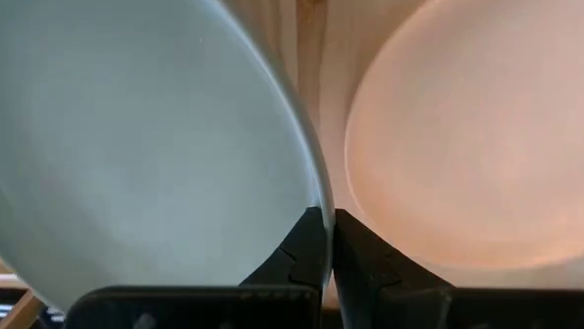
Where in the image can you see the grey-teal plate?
[133, 156]

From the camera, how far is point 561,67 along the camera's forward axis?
0.511ft

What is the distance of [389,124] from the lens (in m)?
0.185

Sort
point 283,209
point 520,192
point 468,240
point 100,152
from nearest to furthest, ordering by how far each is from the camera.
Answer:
point 283,209 → point 100,152 → point 520,192 → point 468,240

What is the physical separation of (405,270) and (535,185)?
0.185 m

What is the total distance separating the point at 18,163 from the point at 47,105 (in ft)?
0.118

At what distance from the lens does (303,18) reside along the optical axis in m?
0.161

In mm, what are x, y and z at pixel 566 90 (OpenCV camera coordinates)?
(144, -39, 161)

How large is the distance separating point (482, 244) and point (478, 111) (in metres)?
0.107

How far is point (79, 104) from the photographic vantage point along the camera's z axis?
132 millimetres

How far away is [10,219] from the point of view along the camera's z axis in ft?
0.493

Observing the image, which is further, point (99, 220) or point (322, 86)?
point (322, 86)

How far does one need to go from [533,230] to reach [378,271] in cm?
20.9

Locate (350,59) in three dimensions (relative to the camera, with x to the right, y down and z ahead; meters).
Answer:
(0.031, -0.056, 0.169)

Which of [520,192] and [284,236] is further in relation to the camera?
[520,192]

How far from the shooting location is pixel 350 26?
0.160m

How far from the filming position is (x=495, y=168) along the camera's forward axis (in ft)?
0.629

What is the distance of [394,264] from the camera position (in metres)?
0.066
